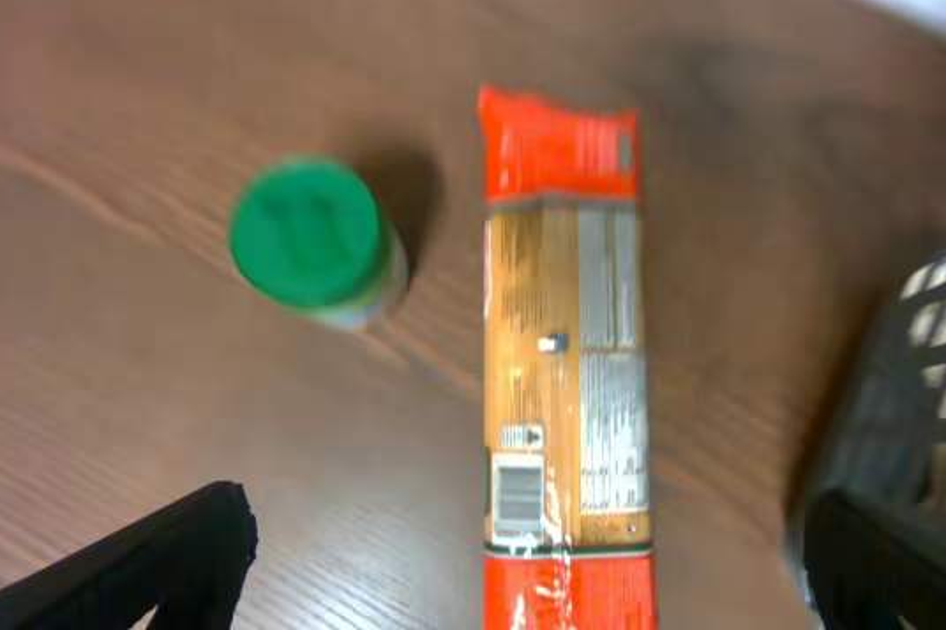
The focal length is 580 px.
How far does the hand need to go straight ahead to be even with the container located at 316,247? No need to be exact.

6 inches

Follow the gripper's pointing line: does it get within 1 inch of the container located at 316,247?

nope

